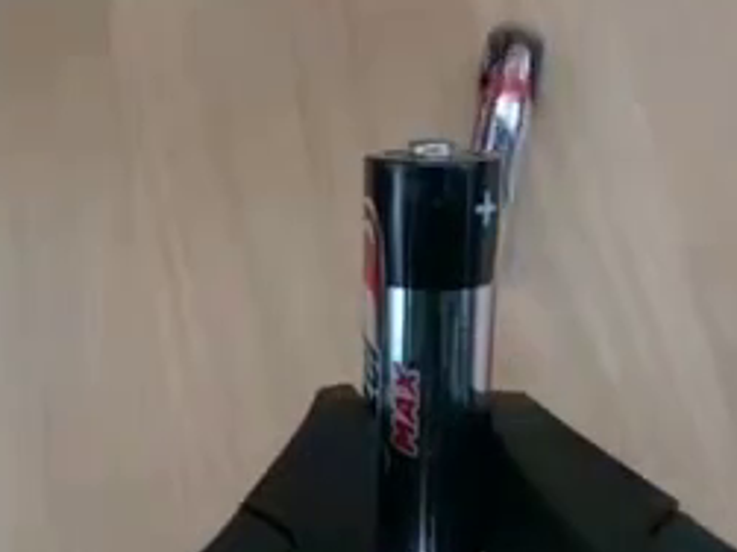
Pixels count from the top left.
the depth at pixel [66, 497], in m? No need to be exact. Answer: Close to 0.17 m.
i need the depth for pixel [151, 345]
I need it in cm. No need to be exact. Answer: Close to 17 cm.
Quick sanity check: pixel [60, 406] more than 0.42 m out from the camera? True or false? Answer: False
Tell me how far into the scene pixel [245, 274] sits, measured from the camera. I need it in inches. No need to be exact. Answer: 7 in from the camera.
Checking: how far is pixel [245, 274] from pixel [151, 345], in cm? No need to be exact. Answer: roughly 2 cm
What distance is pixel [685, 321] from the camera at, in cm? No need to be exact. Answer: Somewhere near 15 cm.
